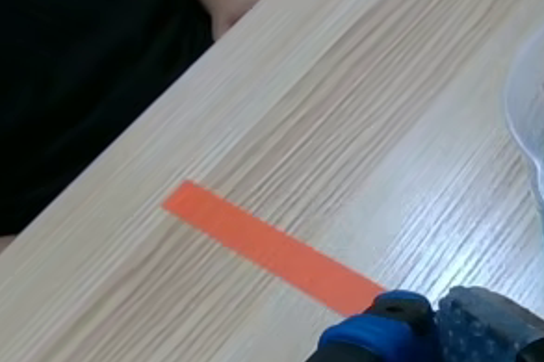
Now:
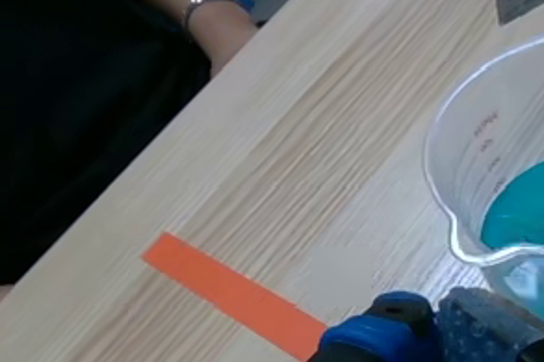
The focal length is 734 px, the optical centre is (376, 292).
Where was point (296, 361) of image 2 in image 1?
[330, 315]
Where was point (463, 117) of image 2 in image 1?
[534, 67]
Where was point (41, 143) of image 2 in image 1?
[38, 88]
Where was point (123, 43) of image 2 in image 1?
out of view
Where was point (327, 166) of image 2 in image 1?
[360, 119]
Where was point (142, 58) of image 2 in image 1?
[142, 5]
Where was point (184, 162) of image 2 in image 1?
[205, 110]
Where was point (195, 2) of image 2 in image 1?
out of view
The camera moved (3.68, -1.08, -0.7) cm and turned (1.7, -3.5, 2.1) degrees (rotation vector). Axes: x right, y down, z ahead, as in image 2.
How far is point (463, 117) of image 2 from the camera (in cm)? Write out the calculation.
Same point in image 1: (534, 67)
Lens distortion: small
Corrected for the turn = (534, 67) rotated by (-1.7, 3.5, -2.1) degrees = (572, 81)
Disparity in x = 572 − 463 = 109 px
Pixels from centre = 572 − 376 = 196 px
Depth = (focal length × move right − pixels from centre × move ahead) ÷ disparity = (734 × 3.68 − 196 × (-0.7)) ÷ 109 = (2701.12 − (-137.2)) ÷ 109 = 2838.32 ÷ 109 = 26.0 cm
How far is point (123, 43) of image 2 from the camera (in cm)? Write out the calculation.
Same point in image 1: out of view, so can't triangulate
Depth ≈ 61.9 cm
